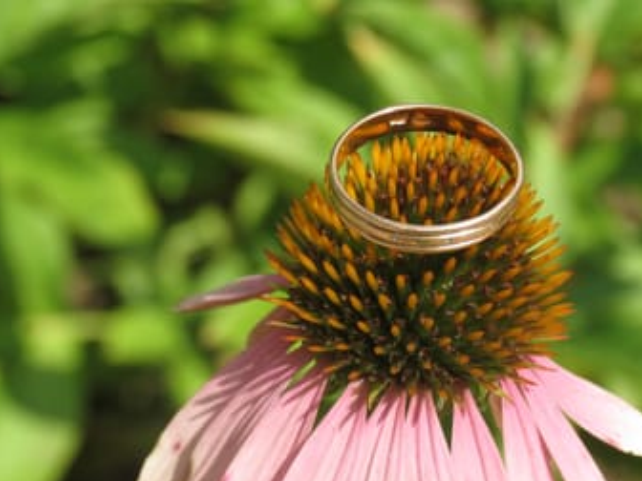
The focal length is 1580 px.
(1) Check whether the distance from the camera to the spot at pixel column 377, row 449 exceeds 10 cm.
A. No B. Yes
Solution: B. Yes
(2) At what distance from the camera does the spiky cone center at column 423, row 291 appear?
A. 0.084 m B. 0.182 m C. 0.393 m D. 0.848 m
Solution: B. 0.182 m
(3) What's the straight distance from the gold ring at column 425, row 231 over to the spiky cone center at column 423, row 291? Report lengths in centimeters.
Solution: 1.9 cm
